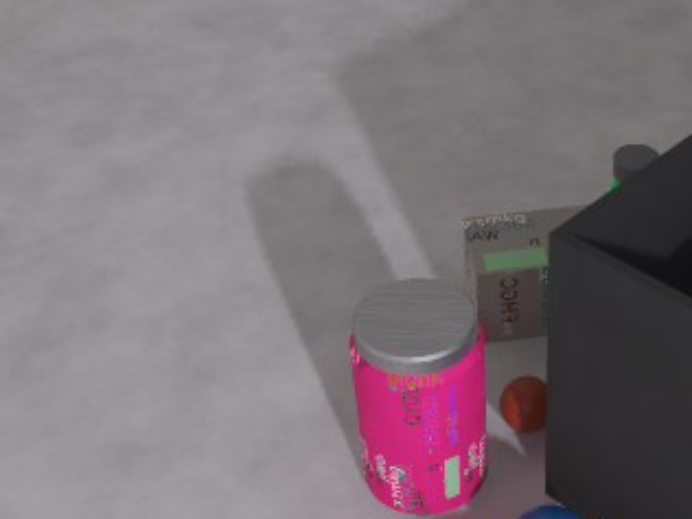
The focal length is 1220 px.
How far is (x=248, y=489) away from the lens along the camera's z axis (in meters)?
0.843

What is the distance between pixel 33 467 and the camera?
0.880 meters

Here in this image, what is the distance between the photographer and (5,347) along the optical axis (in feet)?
3.226

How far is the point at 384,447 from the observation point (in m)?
0.773

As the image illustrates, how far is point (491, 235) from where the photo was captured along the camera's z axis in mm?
925
